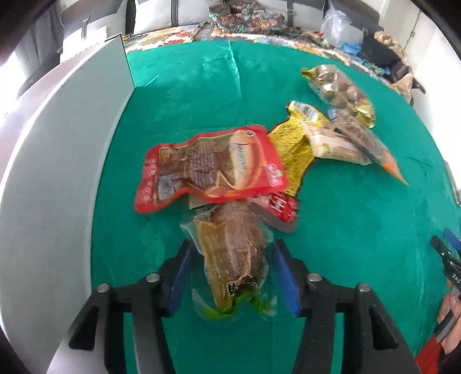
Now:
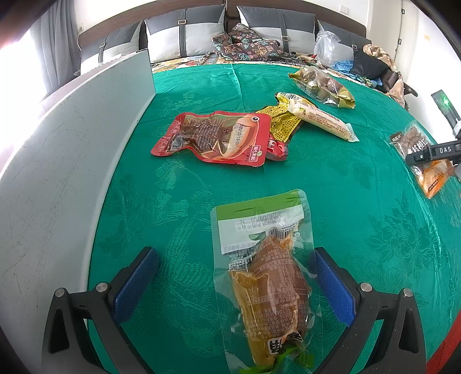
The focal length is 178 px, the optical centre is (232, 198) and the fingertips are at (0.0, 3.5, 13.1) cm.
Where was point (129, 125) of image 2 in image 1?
[101, 149]
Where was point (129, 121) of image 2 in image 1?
[101, 140]
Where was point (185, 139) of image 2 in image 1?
[175, 179]
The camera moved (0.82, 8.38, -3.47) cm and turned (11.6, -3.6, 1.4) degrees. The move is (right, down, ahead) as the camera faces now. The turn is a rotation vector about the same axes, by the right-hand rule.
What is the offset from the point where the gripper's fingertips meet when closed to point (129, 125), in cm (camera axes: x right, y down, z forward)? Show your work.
In image 1: (101, 149)
Lens distortion: too large to triangulate
Estimated depth ≈ 20.3 cm
Right of the camera ≈ -14.4 cm
Down from the camera ≈ -10.3 cm
From the fingertips = (right, down, depth) - fingertips = (-14.4, -10.3, 20.3) - (0.0, 3.5, 13.1) = (-14.4, -13.8, 7.2) cm
Between the fingers? no
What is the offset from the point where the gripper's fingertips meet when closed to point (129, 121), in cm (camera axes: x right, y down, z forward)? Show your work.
In image 1: (101, 140)
Lens distortion: too large to triangulate
Estimated depth ≈ 20.4 cm
Right of the camera ≈ -14.6 cm
Down from the camera ≈ -11.0 cm
From the fingertips = (right, down, depth) - fingertips = (-14.6, -11.0, 20.4) - (0.0, 3.5, 13.1) = (-14.6, -14.5, 7.3) cm
Between the fingers? no
